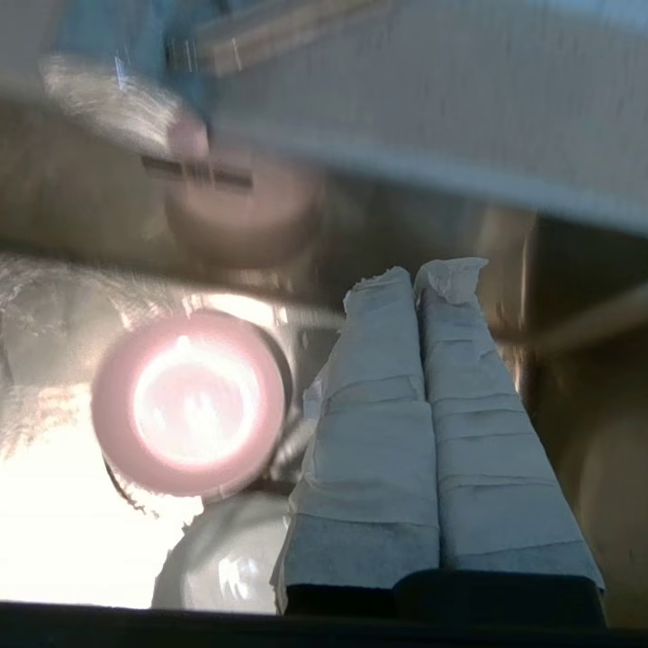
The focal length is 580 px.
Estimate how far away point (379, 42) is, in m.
0.26
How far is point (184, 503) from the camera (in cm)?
40.0
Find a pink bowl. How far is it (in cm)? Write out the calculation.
Pixel: (187, 406)
Edges: (94, 422), (284, 389)
Apparent size = √((284 - 94)² + (422 - 389)²) = 193 px
True size ≈ 13.2 cm
Depth = focal length · true size / apparent size = 580 · 13.2 / 193 = 39.7 cm
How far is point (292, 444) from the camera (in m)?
0.42
